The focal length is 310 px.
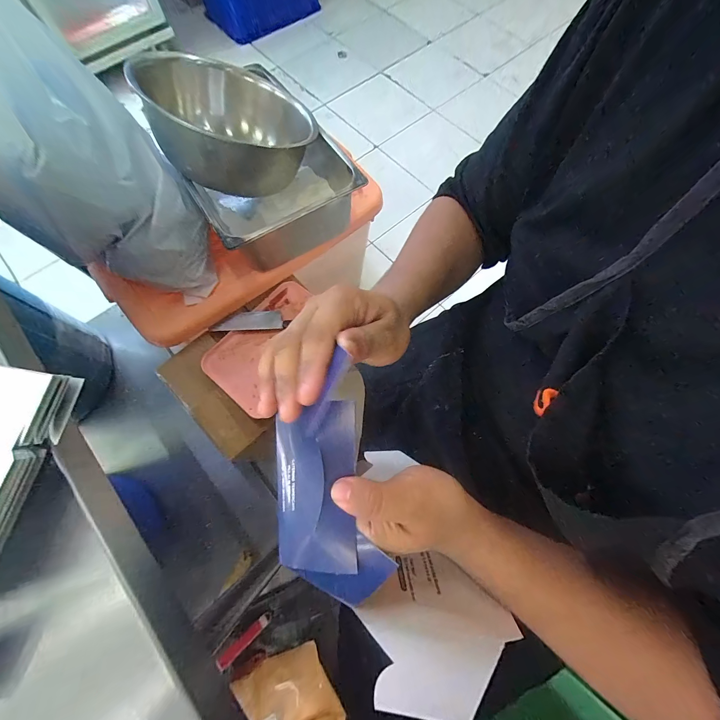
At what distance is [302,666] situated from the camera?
2.321ft

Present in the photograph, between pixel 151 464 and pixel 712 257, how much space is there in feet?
3.754

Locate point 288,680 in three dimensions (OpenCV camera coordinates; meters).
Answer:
(-0.159, 0.710, 0.676)

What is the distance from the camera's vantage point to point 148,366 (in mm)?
1091

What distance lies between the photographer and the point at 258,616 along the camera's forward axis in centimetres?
73.8

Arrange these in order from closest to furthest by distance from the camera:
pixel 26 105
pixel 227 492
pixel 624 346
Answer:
pixel 624 346
pixel 26 105
pixel 227 492

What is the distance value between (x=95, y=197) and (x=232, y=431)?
0.501m

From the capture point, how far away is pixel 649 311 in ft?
0.563

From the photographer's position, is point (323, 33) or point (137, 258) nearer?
point (137, 258)

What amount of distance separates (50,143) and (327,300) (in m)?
0.587

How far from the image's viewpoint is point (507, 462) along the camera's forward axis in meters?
0.302

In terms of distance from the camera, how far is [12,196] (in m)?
0.499

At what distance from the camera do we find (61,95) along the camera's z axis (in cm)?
45.4

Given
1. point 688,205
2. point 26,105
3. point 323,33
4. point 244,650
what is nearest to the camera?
point 688,205

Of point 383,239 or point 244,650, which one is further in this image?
point 383,239

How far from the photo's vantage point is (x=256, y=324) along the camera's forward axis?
74.1 cm

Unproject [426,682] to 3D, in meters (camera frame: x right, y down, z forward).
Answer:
(0.037, 0.179, 0.169)

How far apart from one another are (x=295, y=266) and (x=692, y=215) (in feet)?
2.356

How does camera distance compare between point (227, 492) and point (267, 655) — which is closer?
point (267, 655)

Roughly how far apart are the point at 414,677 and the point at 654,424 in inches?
7.76

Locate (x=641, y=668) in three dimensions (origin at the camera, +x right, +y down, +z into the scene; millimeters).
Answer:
(182, 200, 198)

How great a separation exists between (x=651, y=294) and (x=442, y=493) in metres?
0.165

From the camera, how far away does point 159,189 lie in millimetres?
612
